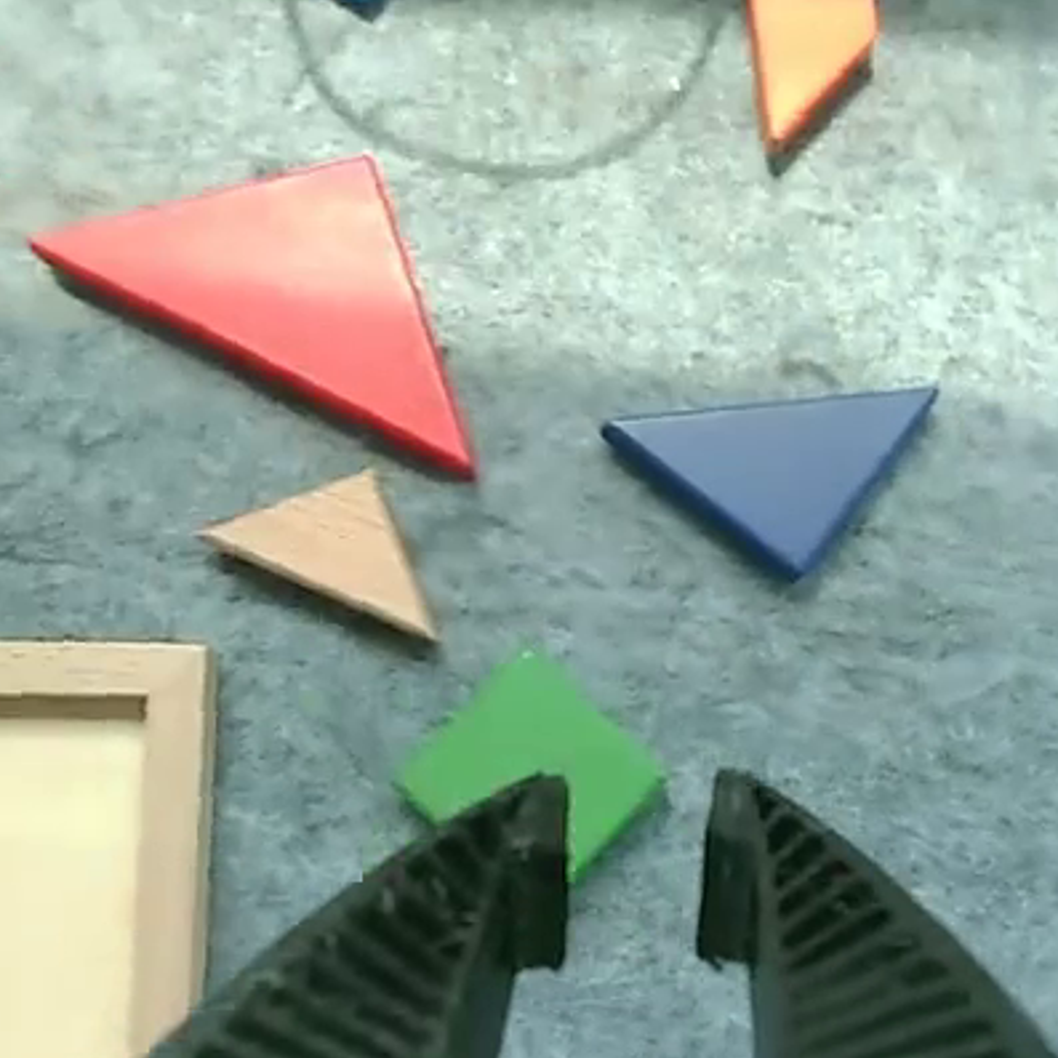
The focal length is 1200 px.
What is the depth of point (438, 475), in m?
0.24
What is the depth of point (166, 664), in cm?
21.6
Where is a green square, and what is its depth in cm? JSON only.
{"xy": [526, 723], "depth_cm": 21.8}
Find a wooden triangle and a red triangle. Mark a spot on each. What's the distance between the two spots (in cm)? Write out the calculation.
Wooden triangle: pixel (331, 542), depth ~ 22.3 cm
Red triangle: pixel (283, 270), depth ~ 23.5 cm
Difference in the image plane ~ 5.5 cm
Depth difference = 23.5 - 22.3 = 1.2 cm
Straight-line distance = sqrt(difference in the image plane**2 + depth difference**2) = sqrt(5.5**2 + 1.2**2) = 5.6 cm
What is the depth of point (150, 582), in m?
0.23
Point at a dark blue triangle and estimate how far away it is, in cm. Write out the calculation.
Pixel: (782, 475)
Edge pixels: (769, 402), (785, 574)
Size in the image = sqrt((785 - 769)**2 + (574 - 402)**2) = 173 px
Actual size ~ 3.4 cm
Depth = focal length * actual size / size in the image = 1200 * 3.4 / 173 = 23.6 cm
